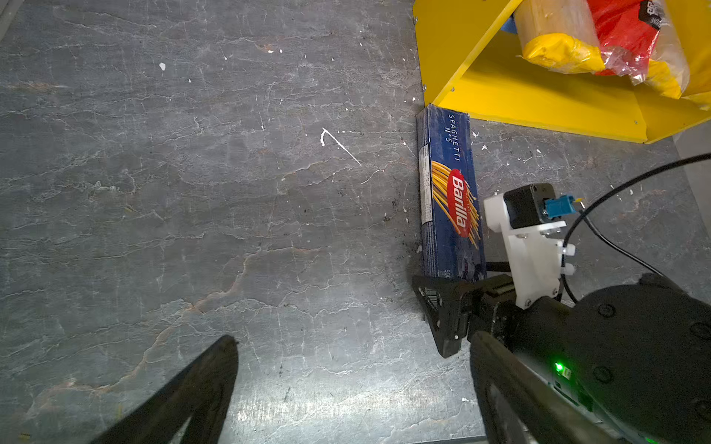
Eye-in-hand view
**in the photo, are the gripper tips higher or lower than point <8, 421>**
The gripper tips are higher in the photo.

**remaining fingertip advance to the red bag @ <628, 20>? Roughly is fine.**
About 22 centimeters.

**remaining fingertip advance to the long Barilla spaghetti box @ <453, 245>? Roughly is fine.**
About 19 centimeters.

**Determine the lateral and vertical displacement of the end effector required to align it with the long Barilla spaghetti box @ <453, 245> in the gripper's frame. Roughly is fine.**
The gripper should go 12 centimeters to the right and 8 centimeters down.

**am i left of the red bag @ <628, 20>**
Yes

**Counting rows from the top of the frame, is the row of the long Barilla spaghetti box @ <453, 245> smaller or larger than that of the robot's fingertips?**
The row number is smaller for the long Barilla spaghetti box @ <453, 245>.

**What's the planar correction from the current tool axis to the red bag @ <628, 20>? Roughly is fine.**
To line the gripper up with the red bag @ <628, 20> in its own frame, it should move 26 centimeters to the right and 13 centimeters up.

